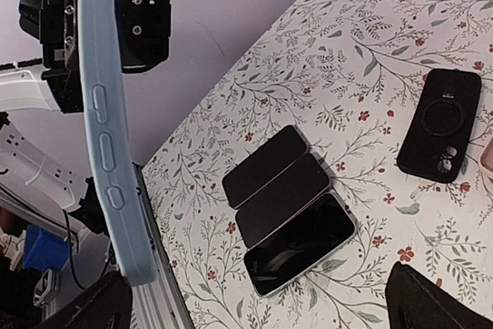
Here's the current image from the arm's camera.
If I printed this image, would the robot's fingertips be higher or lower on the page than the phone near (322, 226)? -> Lower
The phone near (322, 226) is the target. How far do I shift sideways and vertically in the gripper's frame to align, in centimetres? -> 7.9 centimetres right; 16.0 centimetres down
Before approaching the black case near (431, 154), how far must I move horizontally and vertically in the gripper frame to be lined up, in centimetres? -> 19.4 centimetres right; 6.4 centimetres down
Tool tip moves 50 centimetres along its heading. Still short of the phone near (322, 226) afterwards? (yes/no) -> No
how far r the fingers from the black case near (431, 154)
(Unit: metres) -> 0.286 metres
